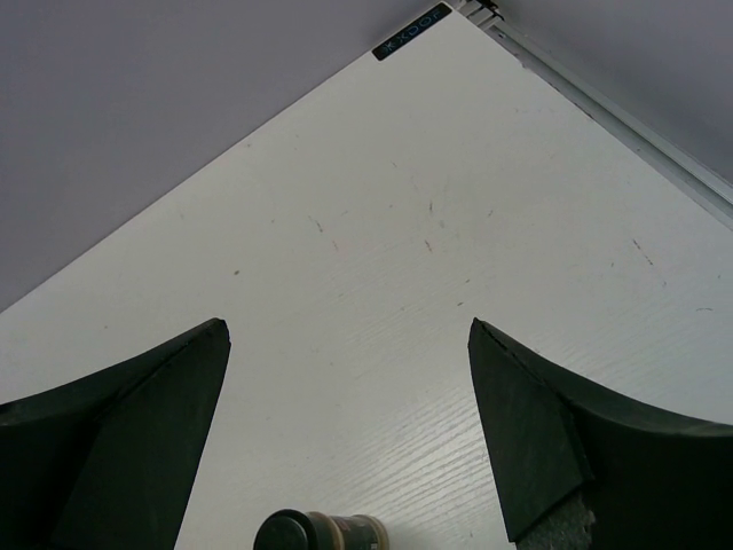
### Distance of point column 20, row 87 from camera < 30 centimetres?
no

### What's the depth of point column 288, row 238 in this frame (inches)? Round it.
about 20 inches

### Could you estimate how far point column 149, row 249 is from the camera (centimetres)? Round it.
about 61 centimetres

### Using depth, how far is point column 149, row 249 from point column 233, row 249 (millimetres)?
about 156 millimetres

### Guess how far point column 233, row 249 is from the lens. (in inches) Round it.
about 21 inches

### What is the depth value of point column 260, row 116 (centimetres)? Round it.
about 62 centimetres

